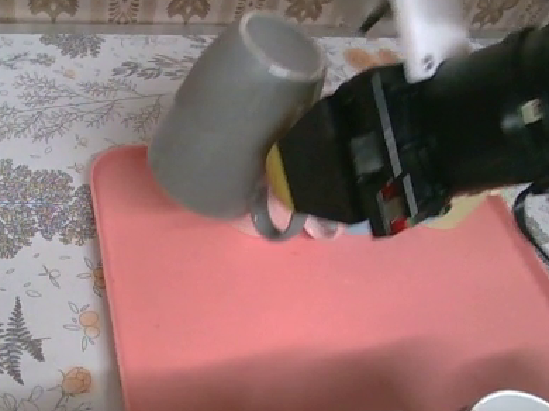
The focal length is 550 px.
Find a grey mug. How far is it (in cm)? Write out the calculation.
Location: (235, 116)
Edge pixels: (220, 218), (252, 12)
Size in the image = √((252 - 220)² + (218 - 12)²) = 208 px
Physical size ≈ 11.7 cm
Distance from the camera = focal length · physical size / size in the image = 550 · 11.7 / 208 = 30.9 cm
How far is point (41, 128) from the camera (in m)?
0.449
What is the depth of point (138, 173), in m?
0.442
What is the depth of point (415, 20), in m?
0.218
